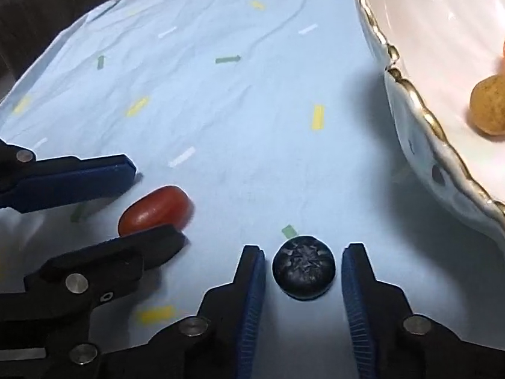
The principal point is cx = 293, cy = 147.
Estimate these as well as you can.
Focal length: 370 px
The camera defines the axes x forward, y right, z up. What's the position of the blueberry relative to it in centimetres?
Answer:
(11.7, 0.1, -3.5)
